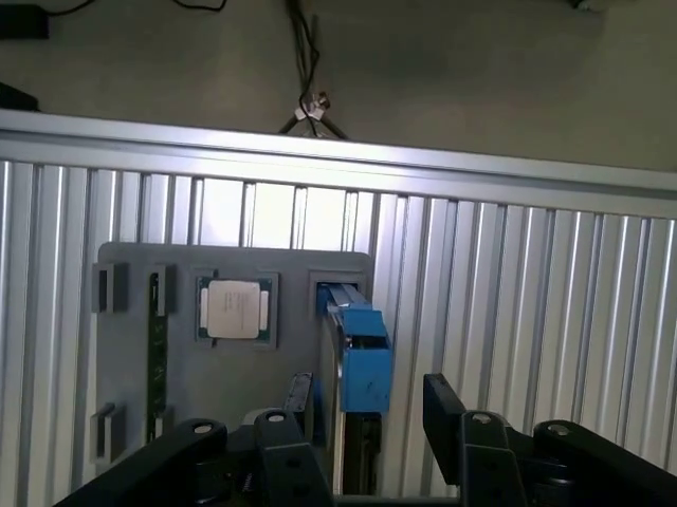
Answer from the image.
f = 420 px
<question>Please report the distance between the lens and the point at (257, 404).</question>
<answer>I'd estimate 31.7 cm.</answer>
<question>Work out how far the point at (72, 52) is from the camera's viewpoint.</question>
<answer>Approximately 109.4 cm.</answer>
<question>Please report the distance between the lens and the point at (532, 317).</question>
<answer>Around 33.3 cm.</answer>
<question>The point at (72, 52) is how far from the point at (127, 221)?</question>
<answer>About 108.5 cm apart.</answer>
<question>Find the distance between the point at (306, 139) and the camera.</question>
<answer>It's about 31.8 cm away.</answer>
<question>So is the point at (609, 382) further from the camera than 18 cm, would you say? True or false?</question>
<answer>True</answer>
